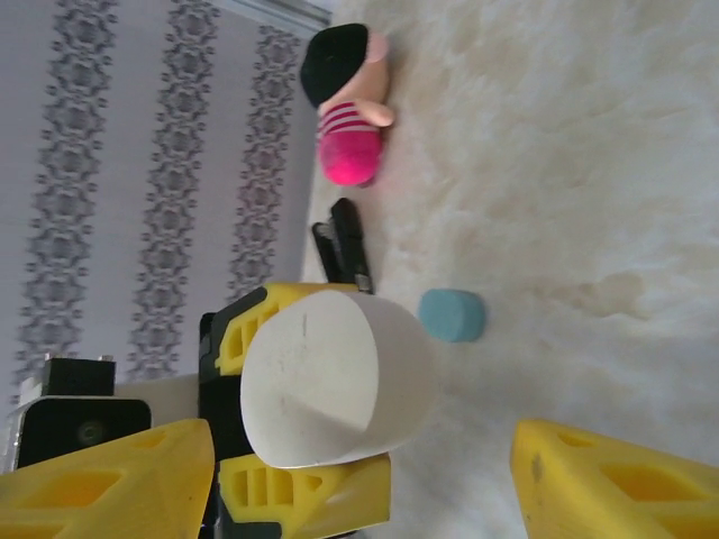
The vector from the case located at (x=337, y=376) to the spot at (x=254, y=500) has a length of 65 millimeters.
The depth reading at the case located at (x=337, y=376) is 99 millimeters.
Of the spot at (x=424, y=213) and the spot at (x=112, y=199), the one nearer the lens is the spot at (x=424, y=213).
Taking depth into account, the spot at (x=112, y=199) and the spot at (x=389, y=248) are 423 millimeters apart.
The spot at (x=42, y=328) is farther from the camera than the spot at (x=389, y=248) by 114 millimeters.
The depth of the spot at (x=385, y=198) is 501 millimeters.
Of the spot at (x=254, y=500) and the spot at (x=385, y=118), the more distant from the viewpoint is the spot at (x=385, y=118).
